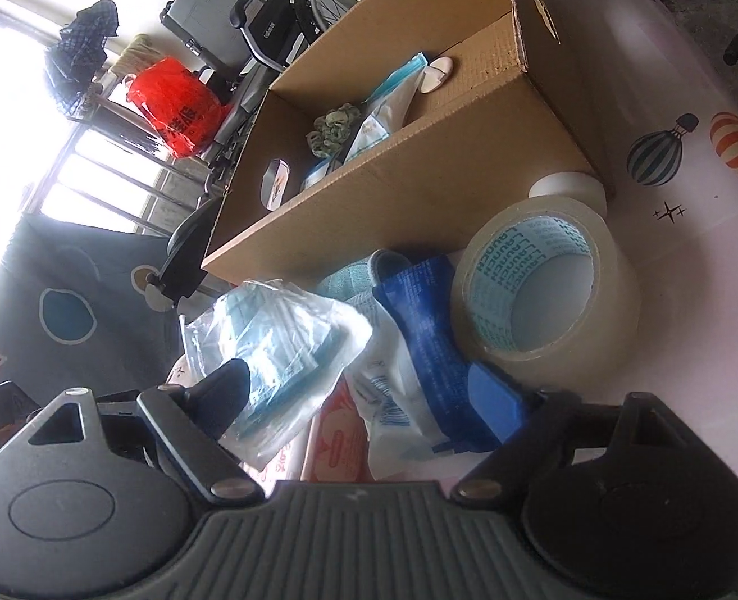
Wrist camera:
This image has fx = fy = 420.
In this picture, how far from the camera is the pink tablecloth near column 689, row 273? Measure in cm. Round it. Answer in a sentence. From the viewpoint of this photo, the pink tablecloth near column 689, row 273 is 20 cm away.
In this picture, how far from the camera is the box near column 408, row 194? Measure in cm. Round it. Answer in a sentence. From the viewpoint of this photo, the box near column 408, row 194 is 29 cm away.
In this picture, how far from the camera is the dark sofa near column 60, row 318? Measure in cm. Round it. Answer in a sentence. From the viewpoint of this photo, the dark sofa near column 60, row 318 is 126 cm away.
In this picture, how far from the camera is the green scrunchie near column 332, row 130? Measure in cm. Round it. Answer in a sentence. From the viewpoint of this photo, the green scrunchie near column 332, row 130 is 54 cm away.
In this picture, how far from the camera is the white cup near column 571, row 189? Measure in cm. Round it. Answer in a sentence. From the viewpoint of this photo, the white cup near column 571, row 189 is 23 cm away.
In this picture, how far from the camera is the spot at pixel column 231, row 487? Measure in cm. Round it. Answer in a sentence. From the viewpoint of this photo, the spot at pixel column 231, row 487 is 6 cm away.
